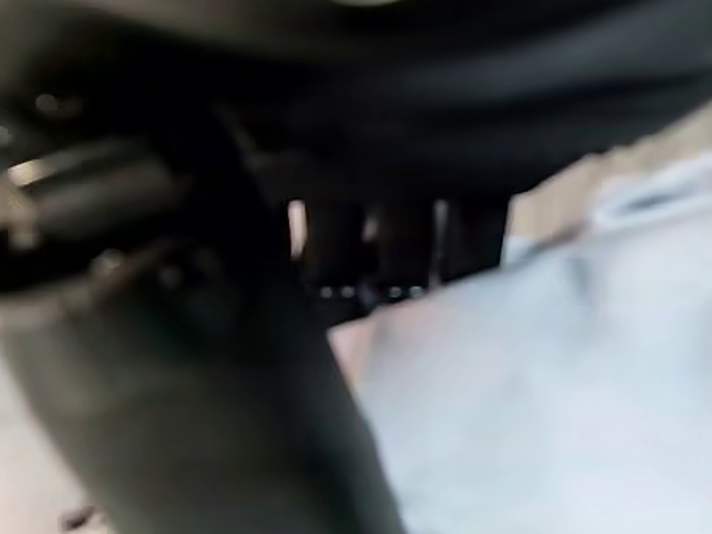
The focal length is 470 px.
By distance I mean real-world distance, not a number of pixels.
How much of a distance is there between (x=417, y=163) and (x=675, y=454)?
0.066m

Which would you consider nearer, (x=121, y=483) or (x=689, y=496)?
(x=121, y=483)

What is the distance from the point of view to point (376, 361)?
0.258 ft

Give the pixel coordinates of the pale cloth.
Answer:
[636, 409]

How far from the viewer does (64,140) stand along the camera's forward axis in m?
0.054

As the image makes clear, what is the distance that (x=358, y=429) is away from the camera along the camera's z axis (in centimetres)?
6.0

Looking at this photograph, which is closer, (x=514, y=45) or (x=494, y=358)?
(x=514, y=45)

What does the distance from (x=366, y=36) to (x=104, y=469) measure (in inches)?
2.13

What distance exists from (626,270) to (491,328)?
27mm

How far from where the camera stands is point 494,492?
0.075m

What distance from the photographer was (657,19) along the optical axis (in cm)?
4.9

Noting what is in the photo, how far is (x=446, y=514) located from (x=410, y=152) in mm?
61

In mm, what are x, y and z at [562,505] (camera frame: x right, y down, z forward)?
(35, 41, 75)

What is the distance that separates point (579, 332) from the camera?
2.98 inches

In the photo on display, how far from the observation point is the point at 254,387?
2.09 inches

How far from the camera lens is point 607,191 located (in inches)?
3.88

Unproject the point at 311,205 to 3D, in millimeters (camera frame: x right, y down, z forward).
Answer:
(-7, -10, 81)
